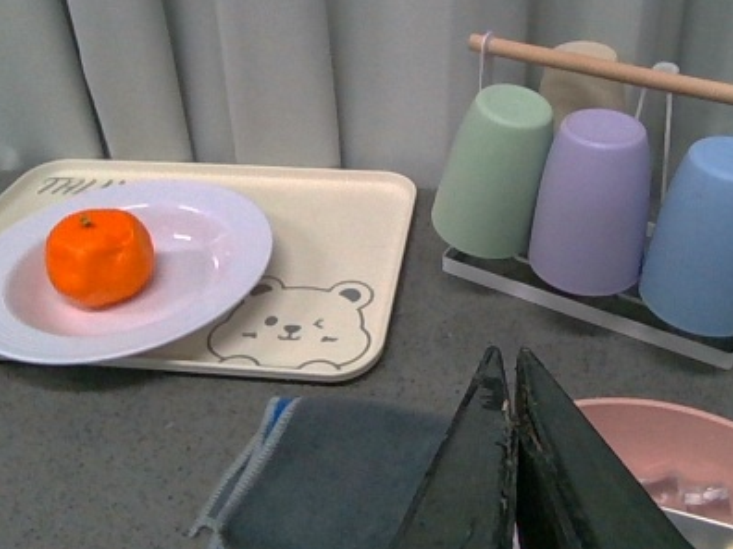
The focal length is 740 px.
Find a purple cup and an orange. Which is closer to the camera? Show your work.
Purple cup: pixel (595, 191), depth ~ 45.1 cm
Orange: pixel (100, 256), depth ~ 52.5 cm
Depths: 45.1 < 52.5
Closer: purple cup
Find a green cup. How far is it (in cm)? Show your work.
Pixel: (484, 209)
Opposite edges: (473, 256), (512, 86)
Apparent size = sqrt((512 - 473)**2 + (256 - 86)**2) = 174 px
Real size ~ 12.1 cm
Depth = focal length * real size / apparent size = 740 * 12.1 / 174 = 51.5 cm
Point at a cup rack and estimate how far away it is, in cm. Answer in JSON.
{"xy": [619, 313], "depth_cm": 52.5}
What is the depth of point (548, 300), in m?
0.552
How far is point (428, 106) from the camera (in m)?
0.670
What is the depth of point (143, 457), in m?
0.440
